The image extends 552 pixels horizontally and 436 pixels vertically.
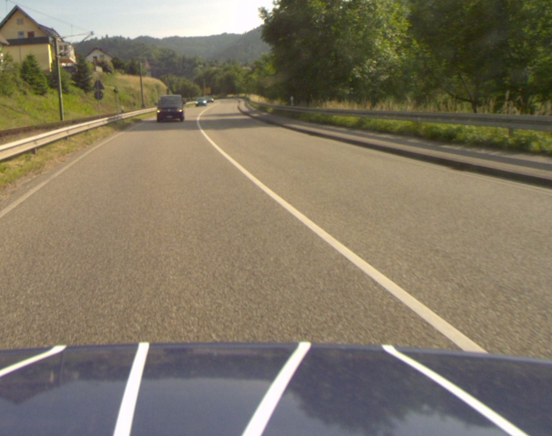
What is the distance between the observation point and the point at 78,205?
7437mm

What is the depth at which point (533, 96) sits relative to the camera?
35322 millimetres

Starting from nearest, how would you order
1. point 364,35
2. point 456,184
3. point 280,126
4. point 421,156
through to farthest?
point 456,184, point 421,156, point 280,126, point 364,35

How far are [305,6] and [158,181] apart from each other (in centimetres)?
2546

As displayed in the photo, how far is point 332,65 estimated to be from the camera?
2986 centimetres

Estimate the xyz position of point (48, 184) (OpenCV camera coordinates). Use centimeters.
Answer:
(-466, -55, 911)

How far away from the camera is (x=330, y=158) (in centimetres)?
1378

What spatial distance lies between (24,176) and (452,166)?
927 centimetres

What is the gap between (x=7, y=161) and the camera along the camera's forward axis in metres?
8.88

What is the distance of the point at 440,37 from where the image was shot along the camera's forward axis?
44188mm

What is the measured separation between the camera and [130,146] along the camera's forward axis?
16.3m

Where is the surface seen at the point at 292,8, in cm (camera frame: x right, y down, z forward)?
(115, -1368, 3095)

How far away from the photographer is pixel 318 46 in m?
30.7

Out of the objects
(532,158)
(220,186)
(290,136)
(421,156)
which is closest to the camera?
(220,186)

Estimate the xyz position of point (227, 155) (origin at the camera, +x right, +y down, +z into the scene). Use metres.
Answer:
(-1.49, -1.77, 14.18)

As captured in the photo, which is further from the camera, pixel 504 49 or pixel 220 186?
pixel 504 49

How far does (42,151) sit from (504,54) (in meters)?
32.6

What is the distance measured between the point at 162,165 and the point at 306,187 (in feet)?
14.1

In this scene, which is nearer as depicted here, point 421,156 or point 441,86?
point 421,156

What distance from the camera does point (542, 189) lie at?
954cm

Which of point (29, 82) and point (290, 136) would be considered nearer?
point (290, 136)

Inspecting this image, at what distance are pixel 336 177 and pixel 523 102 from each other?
2964cm

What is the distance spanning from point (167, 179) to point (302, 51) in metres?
24.7
